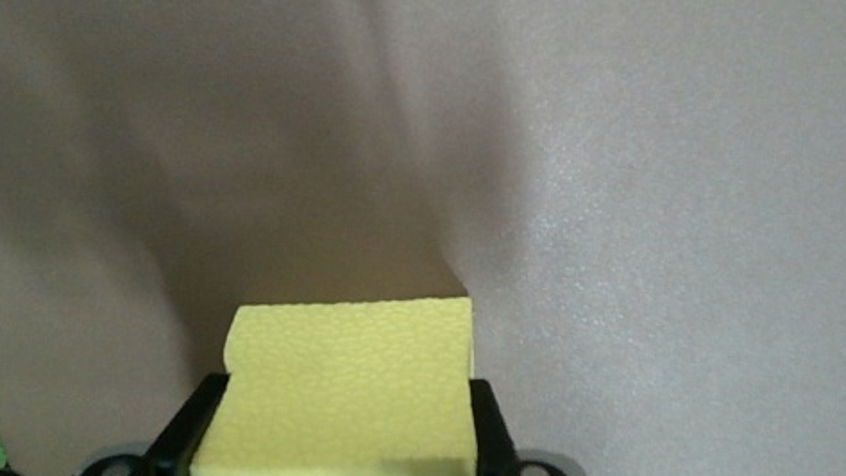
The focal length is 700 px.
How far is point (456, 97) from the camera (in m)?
0.159
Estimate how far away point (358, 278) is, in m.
0.174
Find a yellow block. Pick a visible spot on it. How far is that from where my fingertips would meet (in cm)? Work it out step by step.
Where the fingertips would meet: pixel (346, 434), depth ≈ 16.4 cm
Yellow block: pixel (335, 464), depth ≈ 11.8 cm
Forward = object depth - fingertip depth = 11.8 - 16.4 = -4.6 cm
Right of the fingertips ≈ 0.1 cm
Down from the fingertips ≈ -1.2 cm
Straight-line distance = √(forward² + right² + down²) = √((-4.6)² + 0.1² + (-1.2)²) = 4.8 cm
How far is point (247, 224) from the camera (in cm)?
17.1
